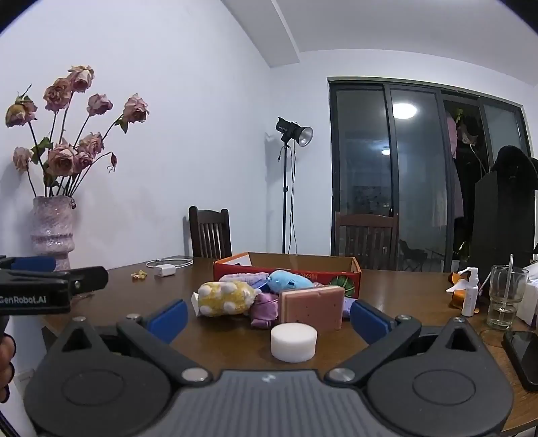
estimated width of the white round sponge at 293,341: 5.7 centimetres.
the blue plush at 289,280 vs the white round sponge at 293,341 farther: The blue plush.
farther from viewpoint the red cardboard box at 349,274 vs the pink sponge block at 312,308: The red cardboard box.
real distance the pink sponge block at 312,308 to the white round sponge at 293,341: 8.1 centimetres.
